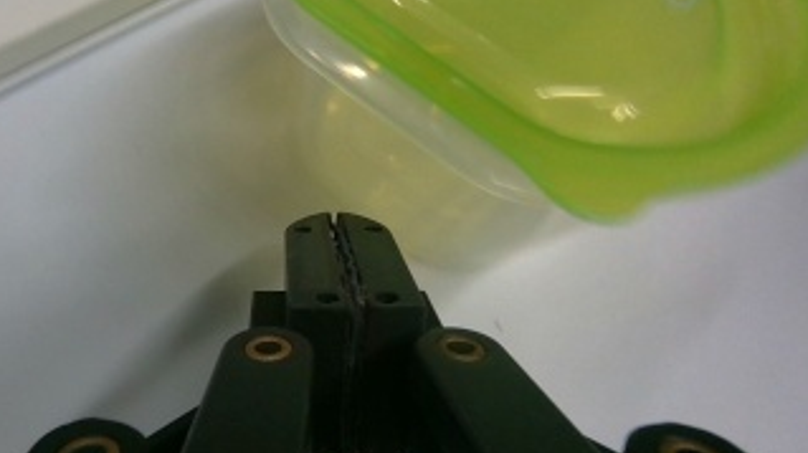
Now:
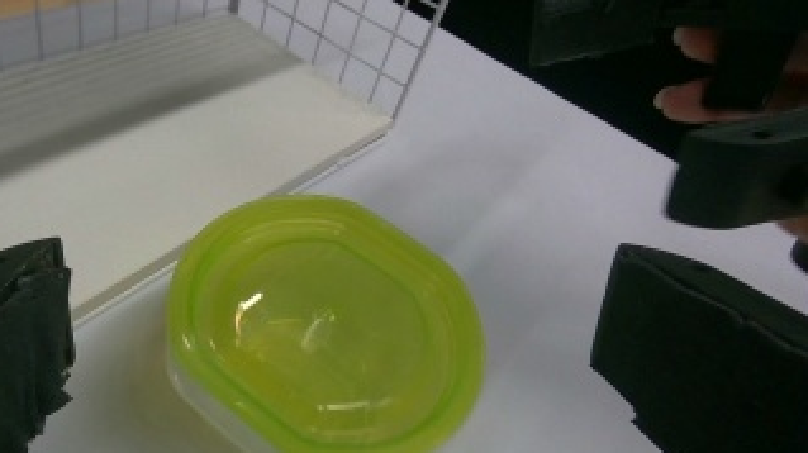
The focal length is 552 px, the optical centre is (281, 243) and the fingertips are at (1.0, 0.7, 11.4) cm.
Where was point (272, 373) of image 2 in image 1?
[451, 32]
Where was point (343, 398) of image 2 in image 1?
[582, 82]
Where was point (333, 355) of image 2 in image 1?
[560, 17]
